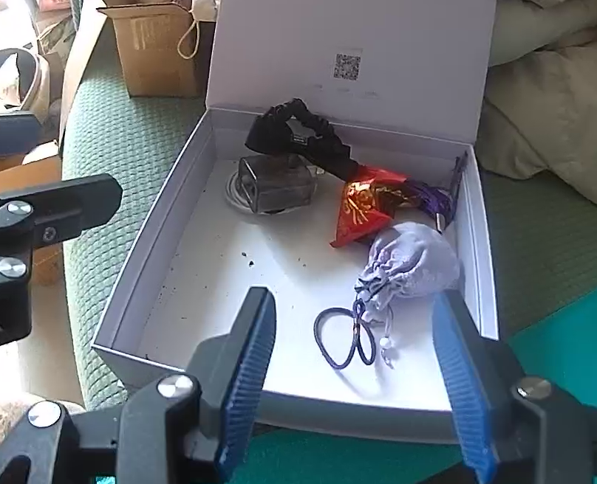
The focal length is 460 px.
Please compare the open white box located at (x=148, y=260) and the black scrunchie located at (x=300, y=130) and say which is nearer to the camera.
the open white box
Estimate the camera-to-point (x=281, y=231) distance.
about 35.8 cm
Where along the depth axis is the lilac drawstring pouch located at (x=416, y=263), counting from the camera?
about 30.0 cm
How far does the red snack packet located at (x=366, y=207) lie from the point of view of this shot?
about 32.5 cm
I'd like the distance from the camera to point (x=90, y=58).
about 51.5 cm
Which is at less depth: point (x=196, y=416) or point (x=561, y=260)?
point (x=196, y=416)
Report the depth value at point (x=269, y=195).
about 33.3 cm
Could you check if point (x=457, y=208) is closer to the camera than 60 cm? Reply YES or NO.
YES
